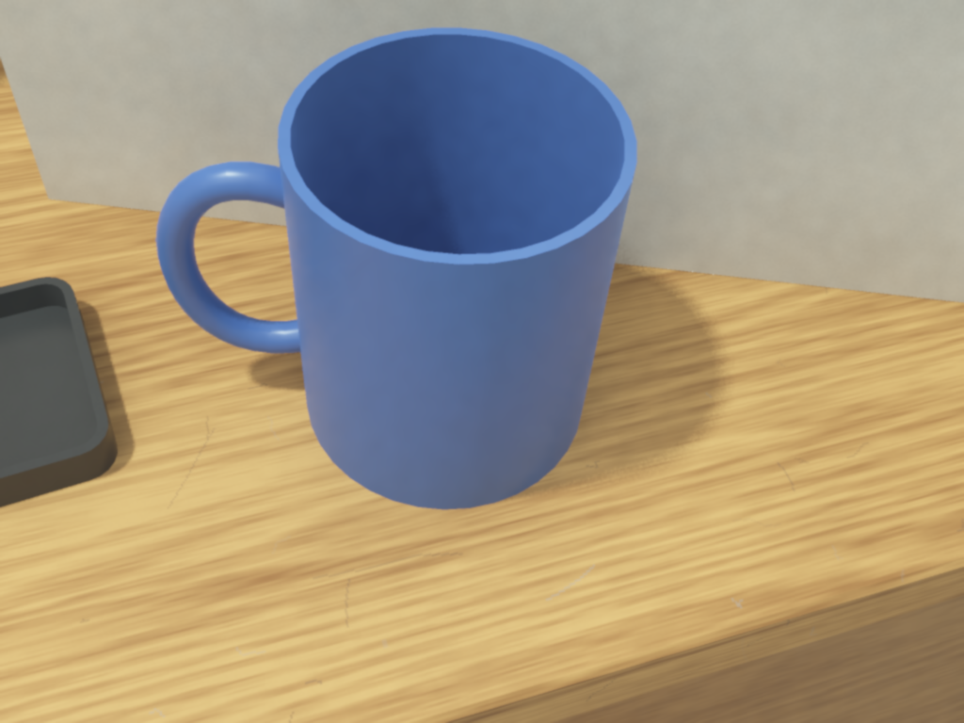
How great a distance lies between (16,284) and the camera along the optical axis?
350 mm

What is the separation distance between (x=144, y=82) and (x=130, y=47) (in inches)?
0.51

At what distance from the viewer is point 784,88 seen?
0.326 metres

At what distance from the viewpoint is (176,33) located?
1.089ft

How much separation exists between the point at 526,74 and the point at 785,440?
141 millimetres

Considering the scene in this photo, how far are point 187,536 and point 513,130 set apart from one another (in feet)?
0.489

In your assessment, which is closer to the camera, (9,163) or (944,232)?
(944,232)

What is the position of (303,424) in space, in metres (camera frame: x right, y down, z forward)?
(-0.055, 0.019, 0.339)

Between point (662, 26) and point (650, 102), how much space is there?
27mm

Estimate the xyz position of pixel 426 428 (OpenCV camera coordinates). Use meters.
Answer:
(-0.015, 0.018, 0.291)

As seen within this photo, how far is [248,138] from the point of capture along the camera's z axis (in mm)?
362

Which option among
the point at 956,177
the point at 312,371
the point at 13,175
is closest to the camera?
the point at 312,371

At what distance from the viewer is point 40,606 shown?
0.973 ft

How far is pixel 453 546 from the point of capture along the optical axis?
31.5cm

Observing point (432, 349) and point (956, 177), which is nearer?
point (432, 349)

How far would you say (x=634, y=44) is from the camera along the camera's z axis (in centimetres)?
31.9

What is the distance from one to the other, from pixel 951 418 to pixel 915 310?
0.047 m

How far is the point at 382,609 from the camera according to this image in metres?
0.302

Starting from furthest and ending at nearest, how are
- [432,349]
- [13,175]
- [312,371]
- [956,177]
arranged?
1. [13,175]
2. [956,177]
3. [312,371]
4. [432,349]

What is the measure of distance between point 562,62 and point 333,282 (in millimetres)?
87

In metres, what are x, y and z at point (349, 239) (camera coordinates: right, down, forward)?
(-0.030, -0.027, 0.245)

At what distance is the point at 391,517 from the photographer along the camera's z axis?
320 mm

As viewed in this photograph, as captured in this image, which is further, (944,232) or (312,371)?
(944,232)
